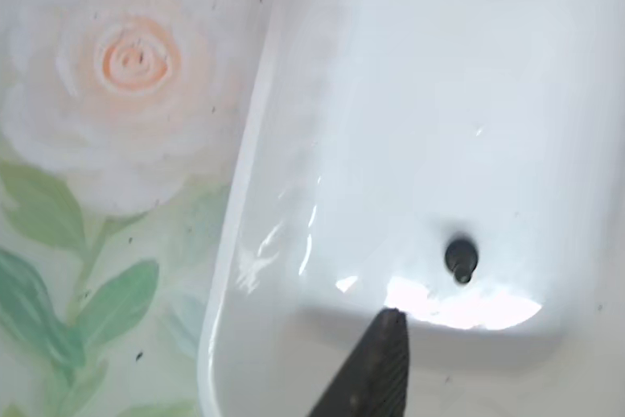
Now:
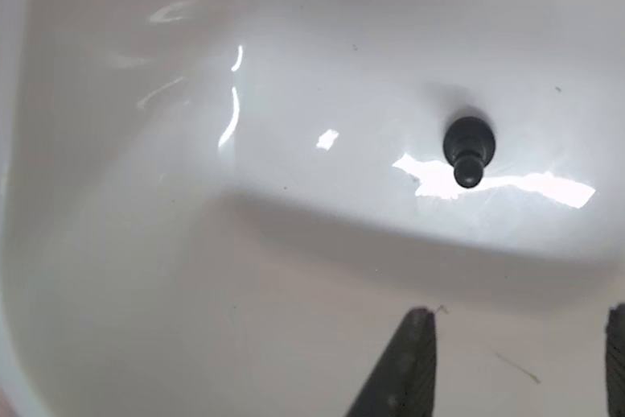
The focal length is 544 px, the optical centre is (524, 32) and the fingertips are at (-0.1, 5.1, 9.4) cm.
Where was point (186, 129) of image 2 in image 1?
[282, 262]
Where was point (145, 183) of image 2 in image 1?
[262, 300]
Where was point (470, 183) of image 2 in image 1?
[464, 283]
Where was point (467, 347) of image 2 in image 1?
[467, 401]
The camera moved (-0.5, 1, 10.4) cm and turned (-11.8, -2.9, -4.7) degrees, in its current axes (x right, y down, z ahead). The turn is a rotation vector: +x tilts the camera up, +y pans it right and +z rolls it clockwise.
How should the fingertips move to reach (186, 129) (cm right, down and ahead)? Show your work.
Match in image 1: (282, 262)
Lens distortion: small
Without the rotation = (282, 262) rotated by (11.8, 2.9, 4.7) degrees = (315, 118)
Shift in x = 315 - 186 = 129 px
Pixels from centre = 315 - 524 = -209 px
Depth = (focal length * move right - pixels from centre * move ahead) / shift = (544 * (-0.5) - (-209) * 10.4) / 129 = (-272 - (-2173.6)) / 129 = 1901.6 / 129 = 14.7 cm
Right of the camera ~ -9.1 cm
Down from the camera ~ 2.4 cm
Offset = (right, down, depth) - fingertips = (-9.1, 2.4, 14.7) - (-0.1, 5.1, 9.4) = (-9.0, -2.7, 5.3) cm
Between the fingers? no
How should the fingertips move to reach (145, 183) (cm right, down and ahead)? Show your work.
Match in image 1: (262, 300)
Lens distortion: small
Without the rotation = (262, 300) rotated by (11.8, 2.9, 4.7) degrees = (297, 149)
Shift in x = 297 - 145 = 152 px
Pixels from centre = 297 - 524 = -227 px
Depth = (focal length * move right - pixels from centre * move ahead) / shift = (544 * (-0.5) - (-227) * 10.4) / 152 = (-272 - (-2360.8)) / 152 = 2088.8 / 152 = 13.7 cm
Right of the camera ~ -9.5 cm
Down from the camera ~ 3.6 cm
Offset = (right, down, depth) - fingertips = (-9.5, 3.6, 13.7) - (-0.1, 5.1, 9.4) = (-9.4, -1.5, 4.3) cm
Between the fingers? no
